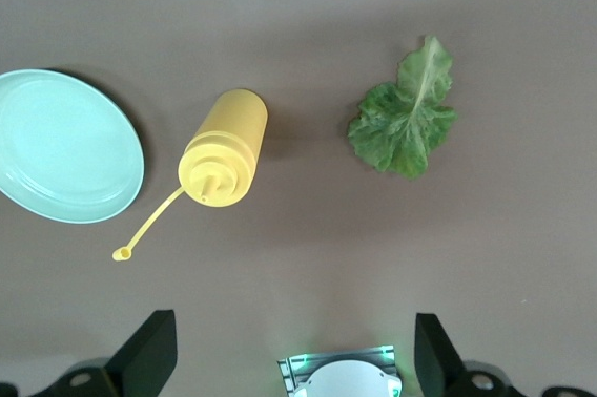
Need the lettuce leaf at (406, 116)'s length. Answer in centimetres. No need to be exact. Approximately 16cm.
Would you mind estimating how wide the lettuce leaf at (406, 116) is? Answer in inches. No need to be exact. Approximately 4in.
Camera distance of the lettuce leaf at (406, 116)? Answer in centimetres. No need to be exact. Approximately 48cm.
